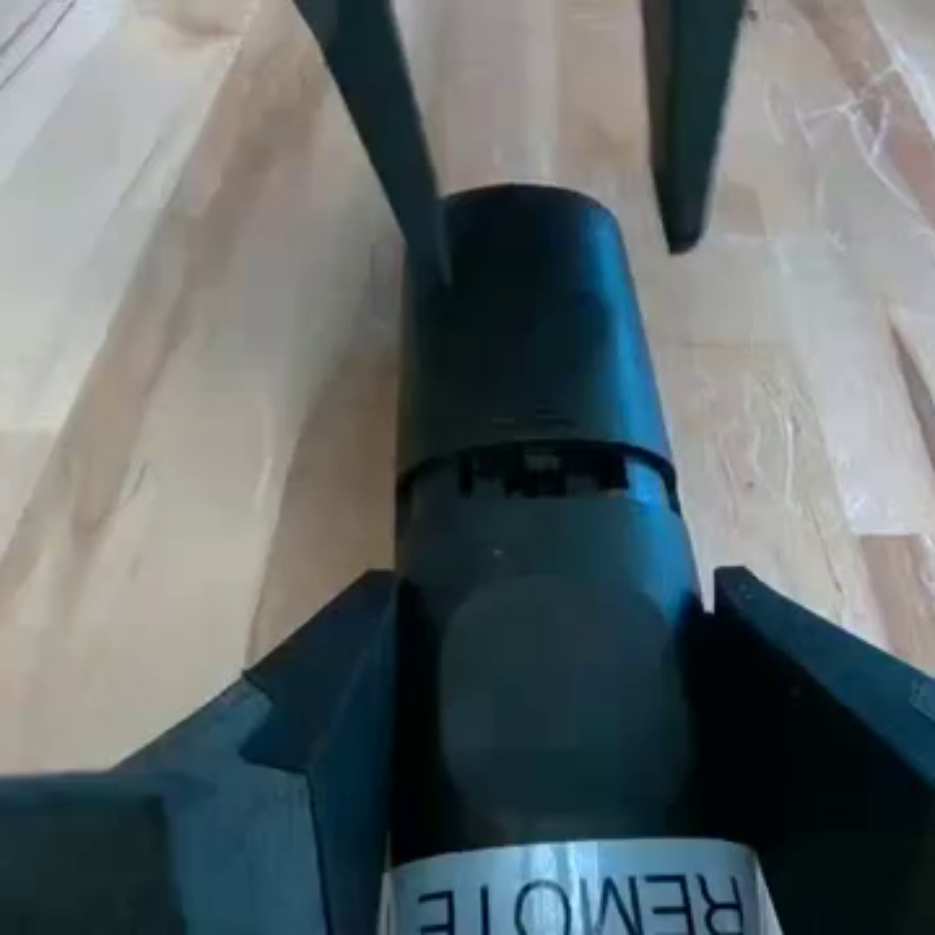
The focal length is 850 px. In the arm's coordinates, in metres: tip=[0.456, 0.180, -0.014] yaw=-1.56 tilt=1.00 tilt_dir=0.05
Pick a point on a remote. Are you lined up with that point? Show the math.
Remote: pixel (533, 390)
Going straight down, the gripper lands at: (574, 611)
Offset right in the image: about -0.005 m
Offset up in the image: about 0.027 m
Image right, in the arm's axes = (cos(yaw), sin(yaw)) = (cos(-1.56), sin(-1.56)) = (0.011, -1.000)
Image up, in the arm's axes = (-sin(yaw), cos(yaw)) = (1.000, 0.011)
Move = offset right * image right + offset up * image up = -0.005 * (0.011, -1.000) + 0.027 * (1.000, 0.011) = (0.027, 0.005) m
Goal = tip + move = (0.456, 0.180) + (0.027, 0.005) = (0.483, 0.185) m
Length of the move = sqrt(0.027^2 + 0.005^2) = 0.027 m
Lined up (within 0.02 m)? 0.027 >= 0.02, so no
